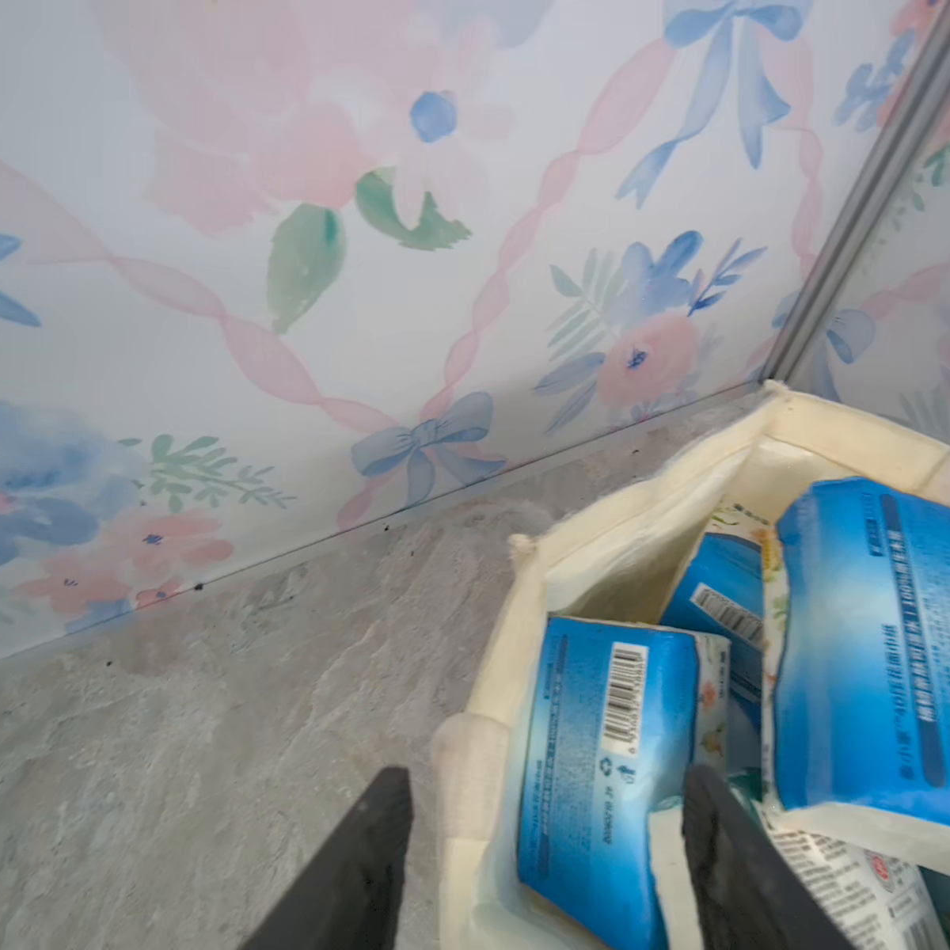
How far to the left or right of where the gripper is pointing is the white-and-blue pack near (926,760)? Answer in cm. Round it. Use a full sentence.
Taken left-right from the claw, the white-and-blue pack near (926,760) is located 12 centimeters right.
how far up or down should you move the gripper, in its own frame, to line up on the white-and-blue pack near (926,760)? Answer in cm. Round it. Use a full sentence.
In gripper coordinates, the vertical correction needed to align with the white-and-blue pack near (926,760) is 7 centimeters down.
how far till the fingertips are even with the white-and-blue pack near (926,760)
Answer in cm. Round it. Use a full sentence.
Projected onto the approach axis, the distance from the fingertips to the white-and-blue pack near (926,760) comes to 6 centimeters.
